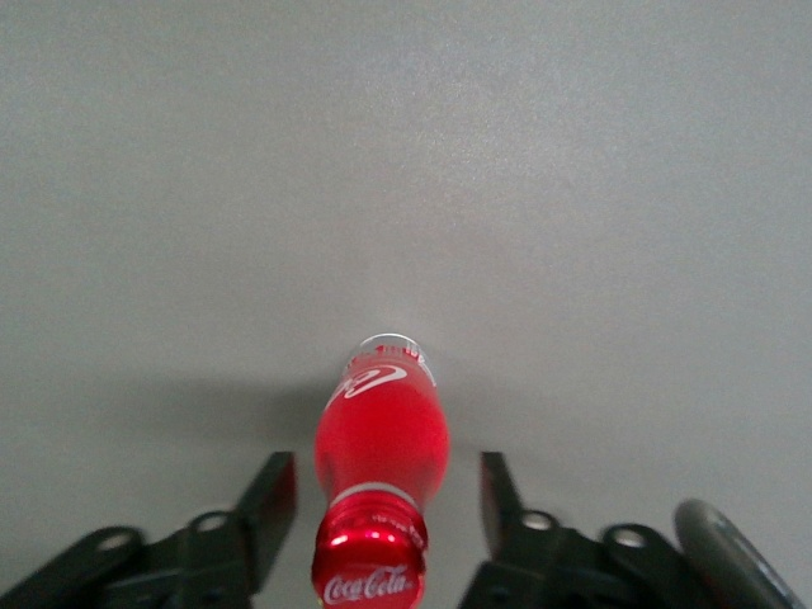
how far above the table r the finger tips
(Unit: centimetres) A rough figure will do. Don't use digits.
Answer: Thirteen centimetres.
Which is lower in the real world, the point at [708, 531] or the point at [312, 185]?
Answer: The point at [312, 185].
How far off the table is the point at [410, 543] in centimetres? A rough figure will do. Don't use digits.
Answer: Nineteen centimetres.
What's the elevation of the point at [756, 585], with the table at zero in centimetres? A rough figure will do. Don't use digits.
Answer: Twenty centimetres.
